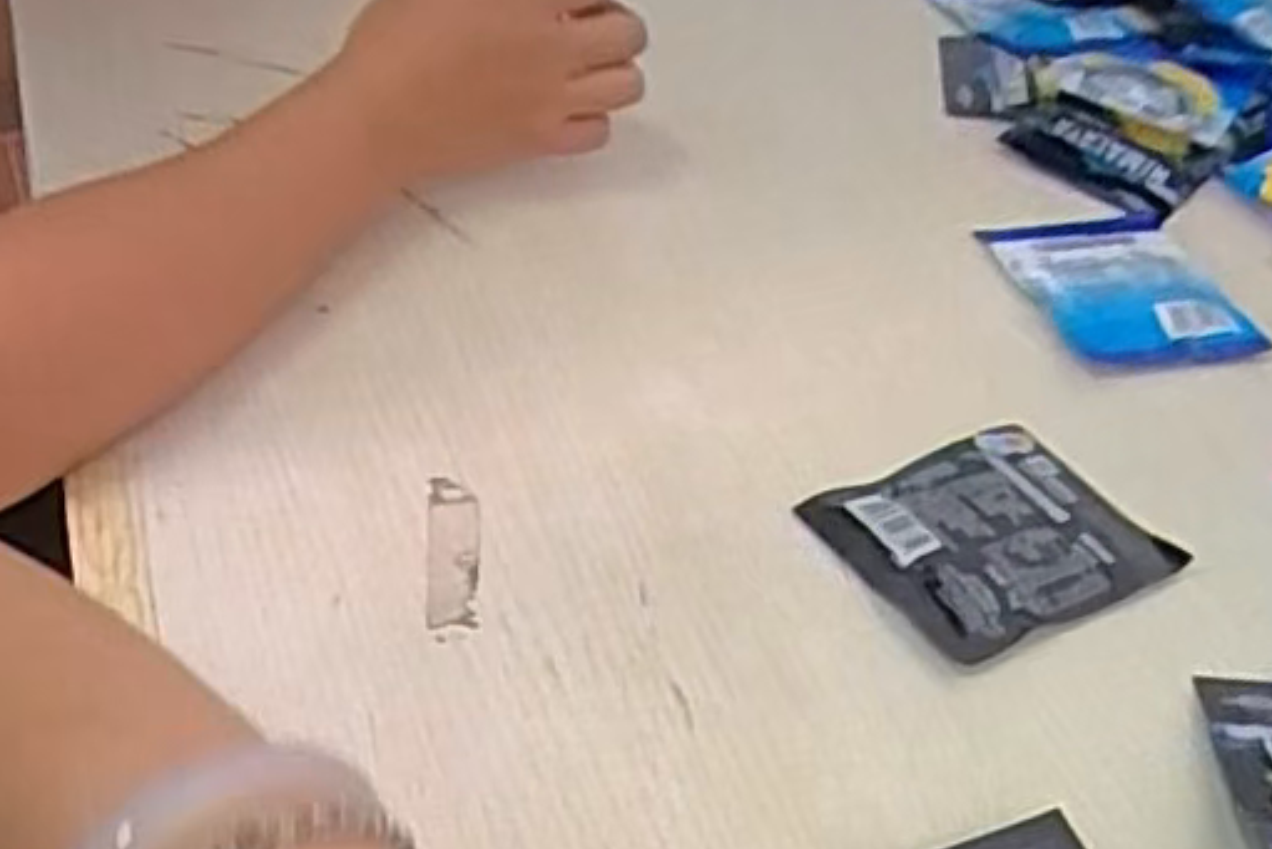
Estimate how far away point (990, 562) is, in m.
0.489
